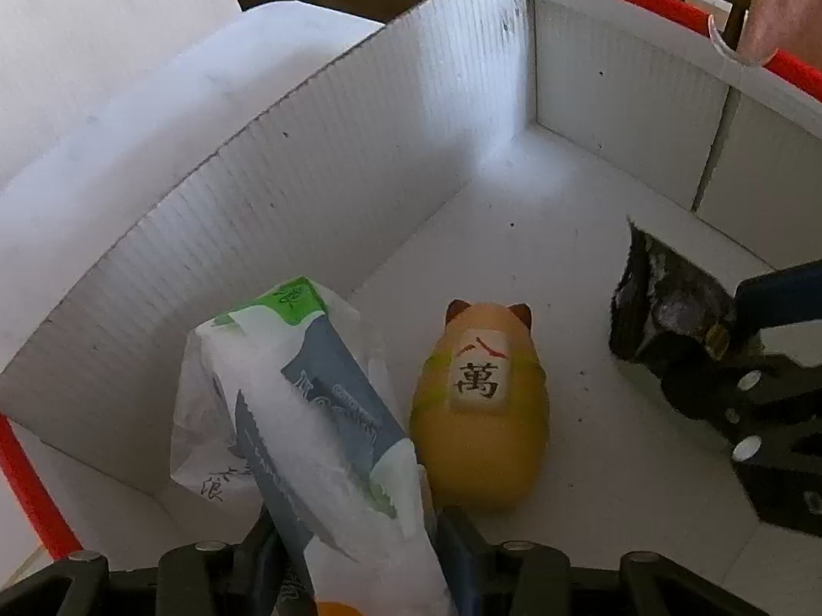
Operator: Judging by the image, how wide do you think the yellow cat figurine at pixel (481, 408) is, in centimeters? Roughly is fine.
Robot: 5
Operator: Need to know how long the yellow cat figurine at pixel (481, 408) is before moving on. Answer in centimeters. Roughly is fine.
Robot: 7
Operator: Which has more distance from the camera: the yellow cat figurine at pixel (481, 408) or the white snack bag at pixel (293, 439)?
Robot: yellow cat figurine
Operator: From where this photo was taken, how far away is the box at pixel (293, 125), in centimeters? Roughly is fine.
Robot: 17
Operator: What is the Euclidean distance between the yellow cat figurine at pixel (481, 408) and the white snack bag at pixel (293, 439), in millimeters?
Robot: 68
